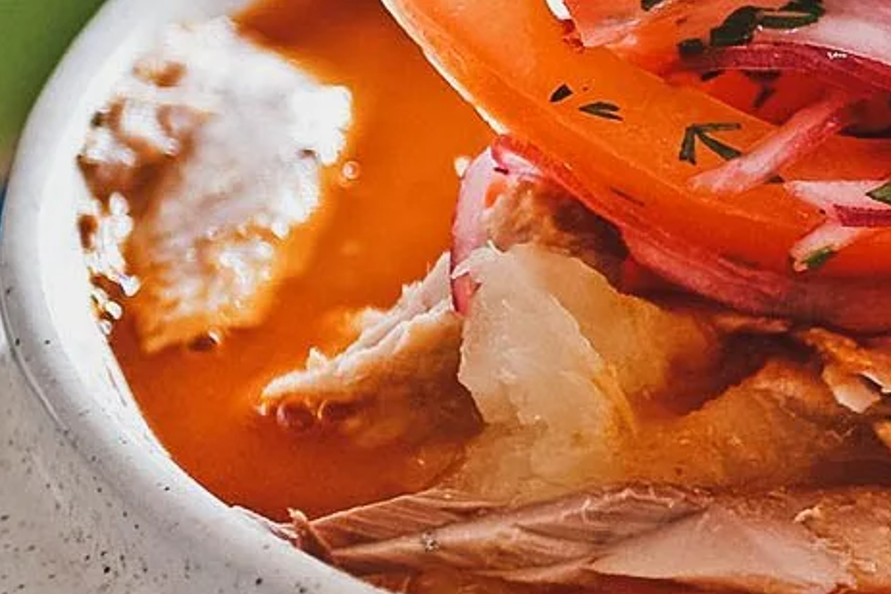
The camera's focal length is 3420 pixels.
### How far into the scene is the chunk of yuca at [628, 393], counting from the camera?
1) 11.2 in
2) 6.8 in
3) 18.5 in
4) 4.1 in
1) 11.2 in

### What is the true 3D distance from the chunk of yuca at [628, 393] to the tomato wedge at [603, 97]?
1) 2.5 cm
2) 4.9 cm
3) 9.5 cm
1) 2.5 cm

